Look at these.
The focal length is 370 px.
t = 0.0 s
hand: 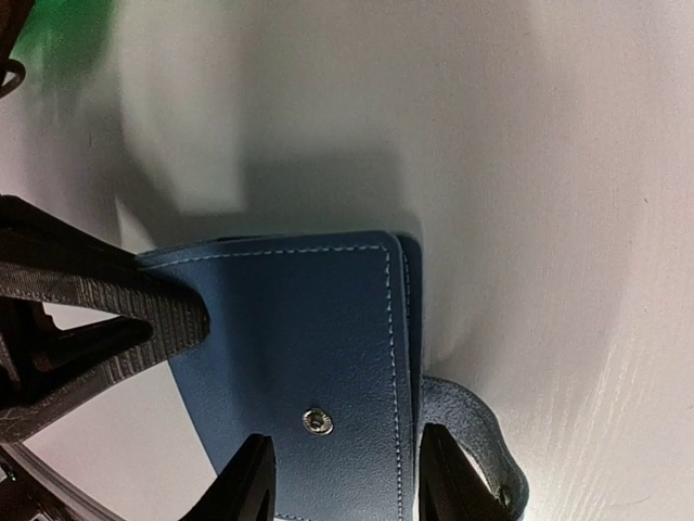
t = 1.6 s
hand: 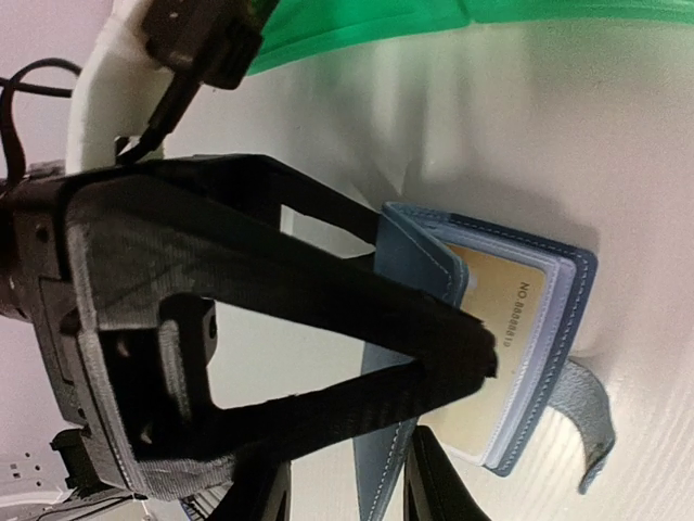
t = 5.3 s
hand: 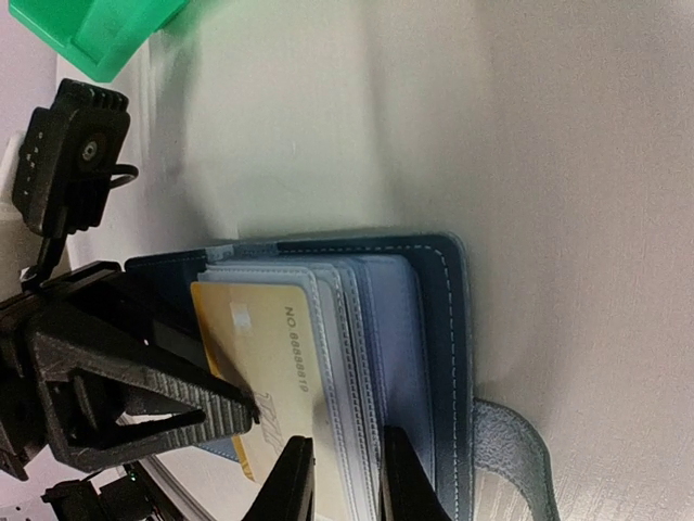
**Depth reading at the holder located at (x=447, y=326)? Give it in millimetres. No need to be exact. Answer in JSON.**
{"answer_mm": 82}

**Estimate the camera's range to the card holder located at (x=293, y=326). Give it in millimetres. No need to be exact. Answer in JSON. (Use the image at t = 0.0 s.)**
{"answer_mm": 93}

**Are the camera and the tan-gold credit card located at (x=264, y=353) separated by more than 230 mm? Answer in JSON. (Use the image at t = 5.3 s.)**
{"answer": false}

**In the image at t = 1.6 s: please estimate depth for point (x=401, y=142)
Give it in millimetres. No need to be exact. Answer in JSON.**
{"answer_mm": 152}

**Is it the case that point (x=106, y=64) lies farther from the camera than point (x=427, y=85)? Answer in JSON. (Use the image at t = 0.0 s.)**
{"answer": true}

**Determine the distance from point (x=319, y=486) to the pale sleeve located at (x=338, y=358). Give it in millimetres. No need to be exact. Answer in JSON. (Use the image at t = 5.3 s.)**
{"answer_mm": 49}

